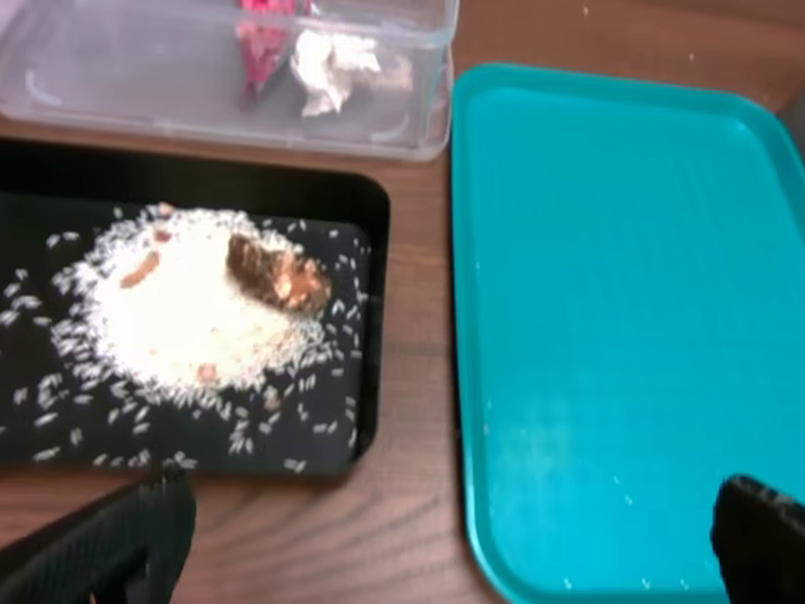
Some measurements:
Left or right: where is the brown scrap at column 150, row 262 relative to the jaws? Reply in plain English.
=> I'd say left.
Tell me the distance from the viewpoint to the brown scrap at column 150, row 262. I need it in meters. Reply in plain English.
=> Approximately 0.327 metres.
